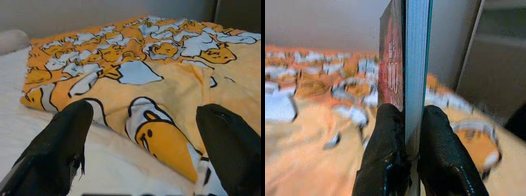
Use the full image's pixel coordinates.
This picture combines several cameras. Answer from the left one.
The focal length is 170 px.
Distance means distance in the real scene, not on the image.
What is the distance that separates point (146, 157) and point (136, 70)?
206 mm

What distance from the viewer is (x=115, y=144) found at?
32.6 centimetres

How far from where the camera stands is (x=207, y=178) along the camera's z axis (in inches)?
8.35

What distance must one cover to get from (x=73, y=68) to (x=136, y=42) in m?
0.298

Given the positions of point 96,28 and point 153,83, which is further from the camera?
point 96,28

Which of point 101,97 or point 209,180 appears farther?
point 101,97

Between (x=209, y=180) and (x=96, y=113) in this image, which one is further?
(x=96, y=113)

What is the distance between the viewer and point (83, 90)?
36.7 cm

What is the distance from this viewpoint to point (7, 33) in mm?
969

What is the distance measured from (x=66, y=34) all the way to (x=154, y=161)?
1023 millimetres

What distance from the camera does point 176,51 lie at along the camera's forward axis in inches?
24.72

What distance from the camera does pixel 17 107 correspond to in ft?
1.575

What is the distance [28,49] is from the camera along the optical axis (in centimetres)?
93.1

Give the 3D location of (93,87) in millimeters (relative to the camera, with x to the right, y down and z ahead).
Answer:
(-84, -26, 358)

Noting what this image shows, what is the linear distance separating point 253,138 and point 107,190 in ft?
0.821

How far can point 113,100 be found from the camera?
31.3cm

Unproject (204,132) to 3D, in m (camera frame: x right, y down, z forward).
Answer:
(0.040, 0.019, 0.093)
